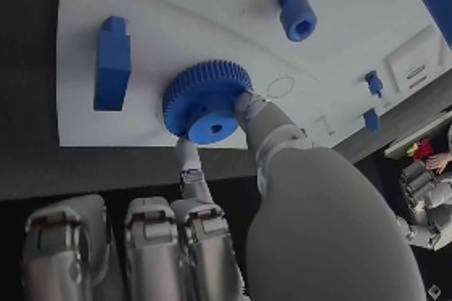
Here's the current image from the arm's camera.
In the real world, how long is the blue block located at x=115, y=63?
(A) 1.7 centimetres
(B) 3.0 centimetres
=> B
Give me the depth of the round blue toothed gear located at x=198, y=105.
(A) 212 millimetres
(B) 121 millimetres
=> B
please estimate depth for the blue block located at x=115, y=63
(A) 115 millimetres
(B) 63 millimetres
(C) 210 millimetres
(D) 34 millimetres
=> B
